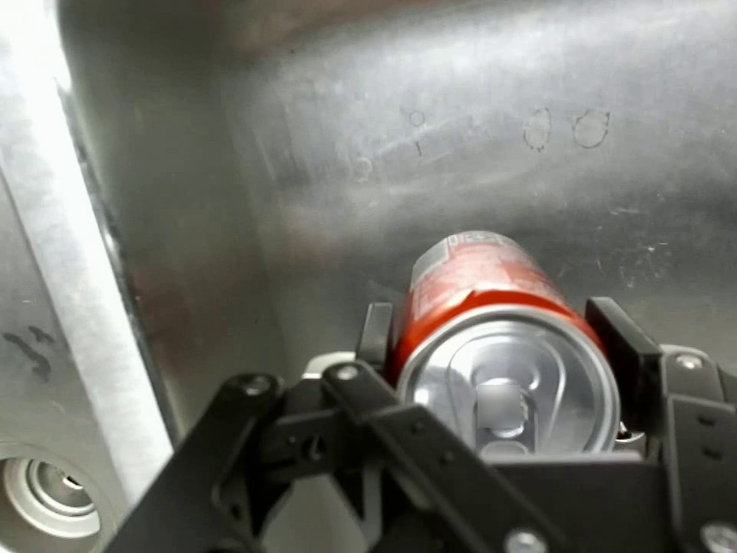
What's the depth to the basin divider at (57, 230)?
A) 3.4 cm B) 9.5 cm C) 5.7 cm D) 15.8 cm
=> D
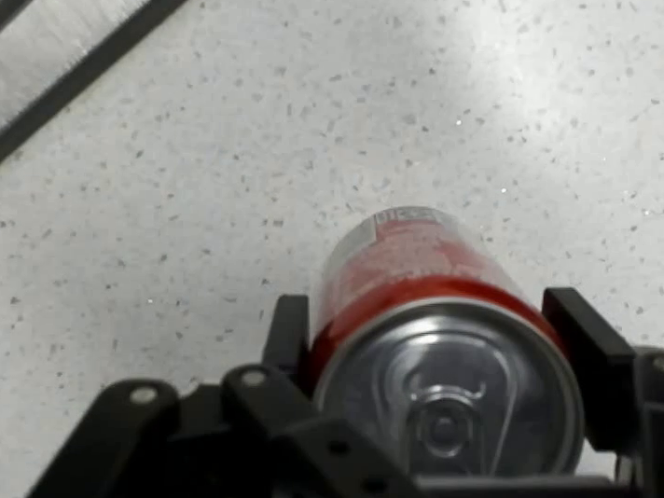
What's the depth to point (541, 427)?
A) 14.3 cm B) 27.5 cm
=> A
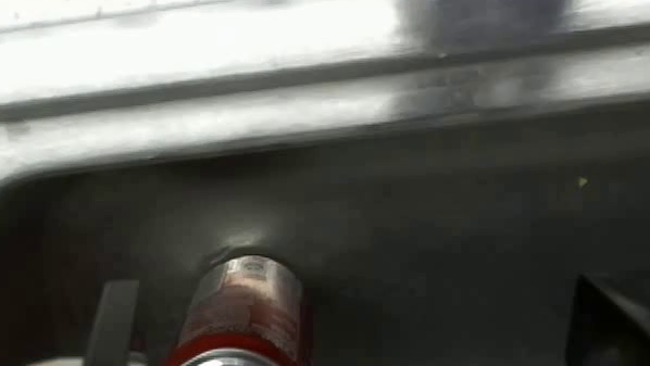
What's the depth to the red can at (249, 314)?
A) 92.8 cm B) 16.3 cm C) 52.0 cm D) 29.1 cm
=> D
